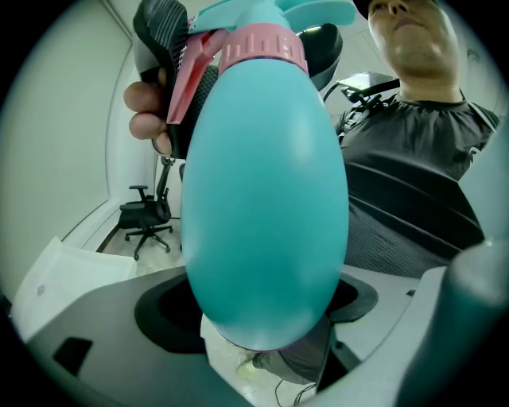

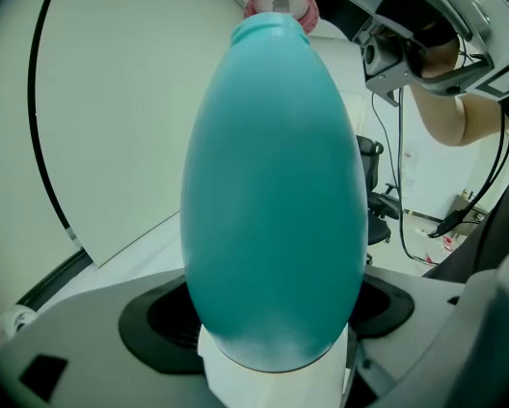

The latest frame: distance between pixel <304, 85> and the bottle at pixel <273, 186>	0.05 m
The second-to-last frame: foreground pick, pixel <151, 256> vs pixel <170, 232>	pixel <151, 256>
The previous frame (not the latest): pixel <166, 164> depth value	1.01 m
